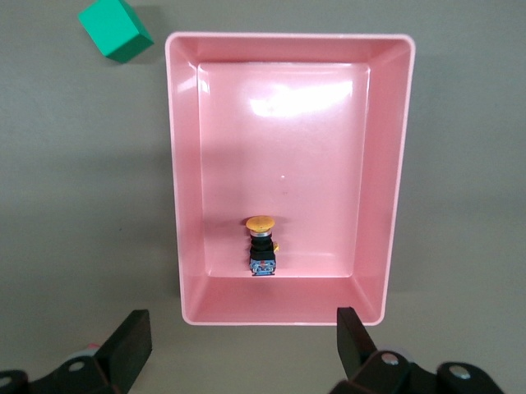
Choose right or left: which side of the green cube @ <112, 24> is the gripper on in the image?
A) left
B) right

B

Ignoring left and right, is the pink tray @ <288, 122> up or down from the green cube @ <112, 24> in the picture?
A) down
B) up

A

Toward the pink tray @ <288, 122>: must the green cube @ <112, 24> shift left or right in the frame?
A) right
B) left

A

